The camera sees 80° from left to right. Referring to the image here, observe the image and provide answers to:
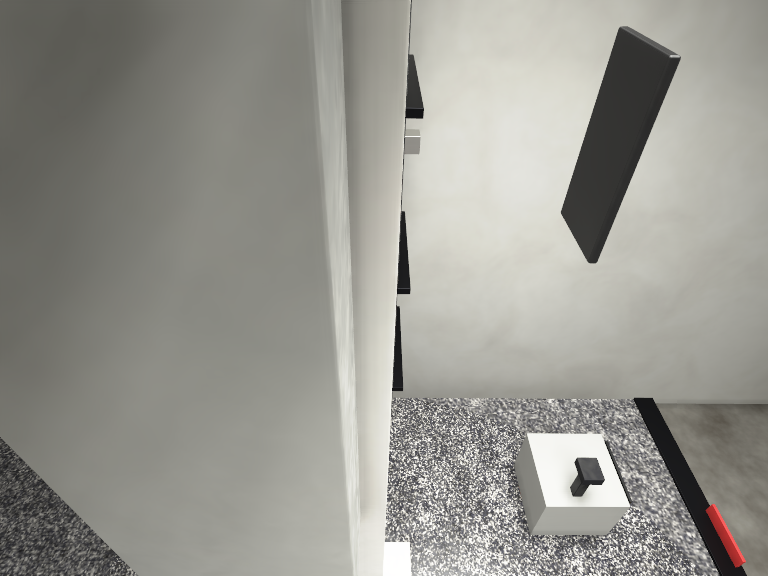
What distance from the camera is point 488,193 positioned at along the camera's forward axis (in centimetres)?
192.5

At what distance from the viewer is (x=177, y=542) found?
33.2cm

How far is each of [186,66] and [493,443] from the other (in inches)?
73.46

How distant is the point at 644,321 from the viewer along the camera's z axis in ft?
7.990

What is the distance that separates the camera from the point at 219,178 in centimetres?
14.1

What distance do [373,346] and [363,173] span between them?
0.464 feet

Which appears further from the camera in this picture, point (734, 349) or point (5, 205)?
point (734, 349)

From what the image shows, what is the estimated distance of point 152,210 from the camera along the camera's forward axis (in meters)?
0.149

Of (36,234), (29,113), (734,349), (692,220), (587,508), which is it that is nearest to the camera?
(29,113)

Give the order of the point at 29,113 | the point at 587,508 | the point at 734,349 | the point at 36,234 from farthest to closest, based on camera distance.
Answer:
the point at 734,349
the point at 587,508
the point at 36,234
the point at 29,113

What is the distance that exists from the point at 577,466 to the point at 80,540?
1.705m

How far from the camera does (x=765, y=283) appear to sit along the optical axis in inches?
89.07

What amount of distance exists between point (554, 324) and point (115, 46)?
2542 mm

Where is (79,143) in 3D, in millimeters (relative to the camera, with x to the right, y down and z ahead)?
(-89, -42, 134)

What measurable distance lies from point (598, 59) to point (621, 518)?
1.593 m

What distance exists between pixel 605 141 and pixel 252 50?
12.47 inches

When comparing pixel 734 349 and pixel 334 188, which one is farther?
pixel 734 349

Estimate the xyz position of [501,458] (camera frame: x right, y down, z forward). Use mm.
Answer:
(449, 652, 1748)

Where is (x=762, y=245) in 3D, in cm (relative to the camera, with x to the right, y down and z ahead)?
(174.6, -19.6, 211.0)

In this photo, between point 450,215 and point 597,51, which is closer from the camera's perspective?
point 597,51

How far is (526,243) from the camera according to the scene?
209.6cm

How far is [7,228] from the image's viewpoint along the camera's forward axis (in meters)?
0.153

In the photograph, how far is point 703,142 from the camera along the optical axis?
5.846 feet
